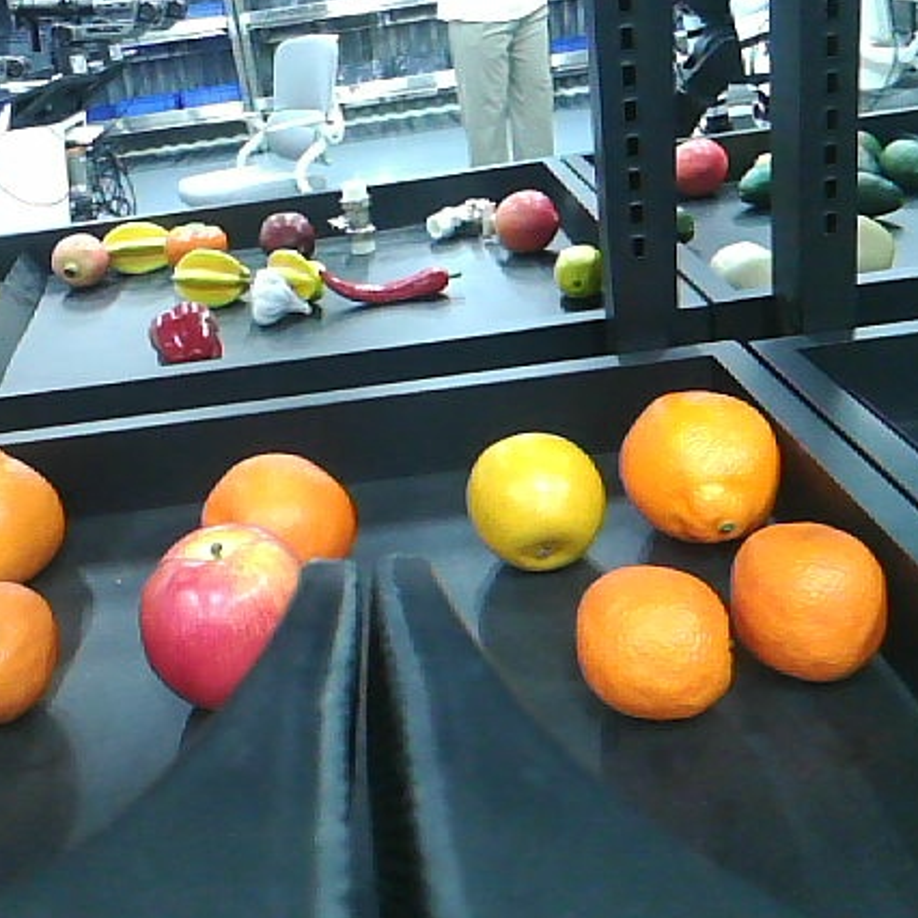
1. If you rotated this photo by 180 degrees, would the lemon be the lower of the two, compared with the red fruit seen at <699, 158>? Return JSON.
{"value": "no"}
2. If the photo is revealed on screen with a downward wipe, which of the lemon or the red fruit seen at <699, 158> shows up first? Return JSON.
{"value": "the red fruit"}
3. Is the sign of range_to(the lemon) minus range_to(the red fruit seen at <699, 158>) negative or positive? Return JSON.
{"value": "negative"}
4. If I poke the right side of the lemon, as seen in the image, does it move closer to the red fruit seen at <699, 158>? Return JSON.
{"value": "no"}
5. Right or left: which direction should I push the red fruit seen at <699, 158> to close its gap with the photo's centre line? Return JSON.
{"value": "left"}
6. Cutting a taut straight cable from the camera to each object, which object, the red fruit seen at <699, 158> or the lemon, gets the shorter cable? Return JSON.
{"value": "the lemon"}
